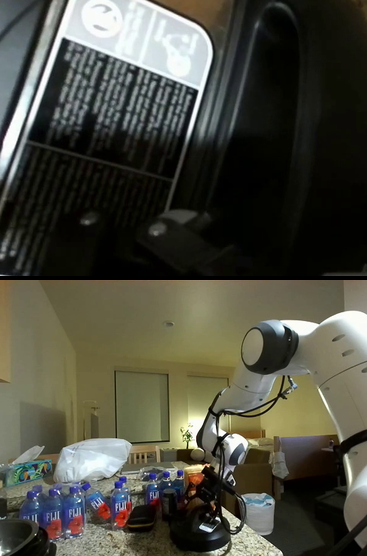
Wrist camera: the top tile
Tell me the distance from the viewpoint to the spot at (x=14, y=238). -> Roughly 12.1 cm
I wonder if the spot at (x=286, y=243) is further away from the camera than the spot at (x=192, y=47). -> Nope
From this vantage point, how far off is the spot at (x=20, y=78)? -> Roughly 12.2 cm
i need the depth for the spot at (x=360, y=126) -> Roughly 11.7 cm
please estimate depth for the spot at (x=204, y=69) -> Roughly 13.9 cm
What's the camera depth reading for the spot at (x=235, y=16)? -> Roughly 14.3 cm
